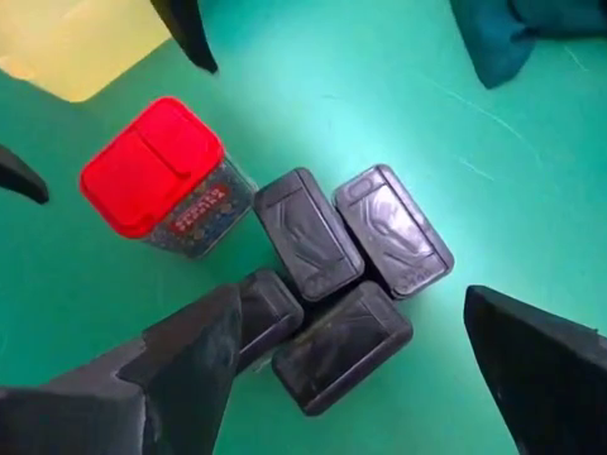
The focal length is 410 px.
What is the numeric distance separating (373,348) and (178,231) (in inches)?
4.87

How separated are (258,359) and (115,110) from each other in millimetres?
224

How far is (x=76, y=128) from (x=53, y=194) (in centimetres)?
5.1

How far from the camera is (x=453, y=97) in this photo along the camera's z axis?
10.79 inches

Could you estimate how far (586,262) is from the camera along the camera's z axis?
0.241 meters

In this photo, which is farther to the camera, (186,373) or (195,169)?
(195,169)

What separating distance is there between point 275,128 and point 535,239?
184 mm

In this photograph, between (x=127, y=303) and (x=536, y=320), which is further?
(x=127, y=303)

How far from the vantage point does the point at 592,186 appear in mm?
250

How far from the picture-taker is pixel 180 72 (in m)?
0.305

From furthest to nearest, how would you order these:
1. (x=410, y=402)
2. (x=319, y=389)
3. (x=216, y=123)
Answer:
(x=216, y=123), (x=410, y=402), (x=319, y=389)

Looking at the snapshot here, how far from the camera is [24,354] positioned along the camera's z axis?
10.80 inches

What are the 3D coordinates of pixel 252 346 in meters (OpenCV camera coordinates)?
(-0.022, 0.051, 0.176)

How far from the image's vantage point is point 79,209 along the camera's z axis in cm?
29.2

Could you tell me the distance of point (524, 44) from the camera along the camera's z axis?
0.873ft

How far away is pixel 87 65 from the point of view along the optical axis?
0.283 meters

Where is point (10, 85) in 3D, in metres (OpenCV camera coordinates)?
(-0.227, -0.111, 0.323)
